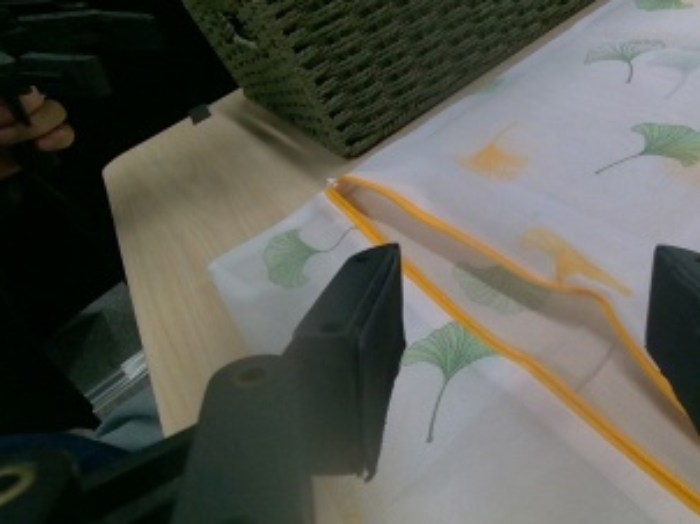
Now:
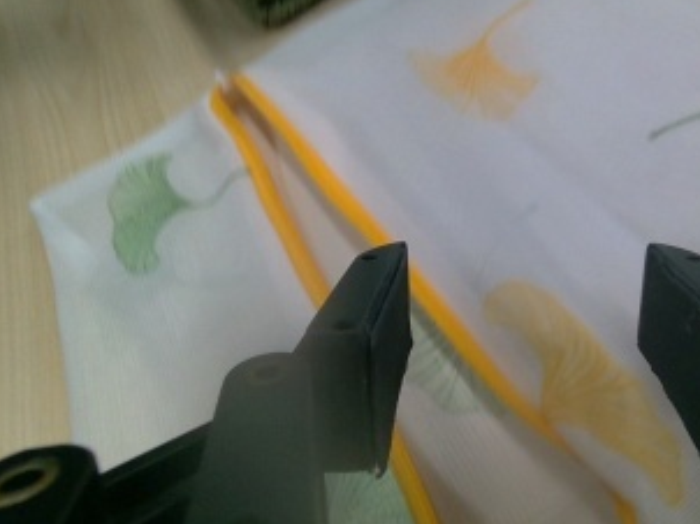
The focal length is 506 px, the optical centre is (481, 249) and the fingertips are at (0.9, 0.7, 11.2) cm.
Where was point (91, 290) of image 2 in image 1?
[256, 307]
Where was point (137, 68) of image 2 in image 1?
[259, 192]
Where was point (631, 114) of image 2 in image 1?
[584, 166]
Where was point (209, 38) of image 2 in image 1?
[307, 169]
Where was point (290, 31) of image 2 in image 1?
[367, 155]
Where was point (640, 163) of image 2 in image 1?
[593, 185]
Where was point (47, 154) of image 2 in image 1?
[201, 246]
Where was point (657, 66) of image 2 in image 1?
[595, 143]
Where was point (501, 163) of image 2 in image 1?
[516, 199]
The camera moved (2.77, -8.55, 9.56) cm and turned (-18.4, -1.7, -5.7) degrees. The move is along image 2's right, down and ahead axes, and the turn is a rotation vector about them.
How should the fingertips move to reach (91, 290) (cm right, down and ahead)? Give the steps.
Match in image 1: (256, 307)
Lens distortion: small
Without the rotation = (256, 307) rotated by (18.4, 1.7, 5.7) degrees = (273, 121)
Shift in x = 273 - 91 = 182 px
Pixels from centre = 273 - 481 = -208 px
Depth = (focal length · move right - pixels from centre · move ahead) / shift = (506 · 2.77 - (-208) · 9.56) / 182 = (1401.62 - (-1988.48)) / 182 = 3390.1 / 182 = 18.6 cm
Right of the camera ≈ -14.5 cm
Down from the camera ≈ 1.5 cm
From the fingertips = (right, down, depth) - fingertips = (-14.5, 1.5, 18.6) - (0.9, 0.7, 11.2) = (-15.4, 0.8, 7.4) cm
Between the fingers? no
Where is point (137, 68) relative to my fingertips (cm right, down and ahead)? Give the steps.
Match in image 1: (259, 192)
Lens distortion: small
Without the rotation = (259, 192) rotated by (18.4, 1.7, 5.7) degrees = (271, -7)
Shift in x = 271 - 137 = 134 px
Pixels from centre = 271 - 481 = -210 px
Depth = (focal length · move right - pixels from centre · move ahead) / shift = (506 · 2.77 - (-210) · 9.56) / 134 = (1401.62 - (-2007.6)) / 134 = 3409.22 / 134 = 25.4 cm
Right of the camera ≈ -17.5 cm
Down from the camera ≈ -9.2 cm
From the fingertips = (right, down, depth) - fingertips = (-17.5, -9.2, 25.4) - (0.9, 0.7, 11.2) = (-18.4, -9.9, 14.2) cm
Between the fingers? no
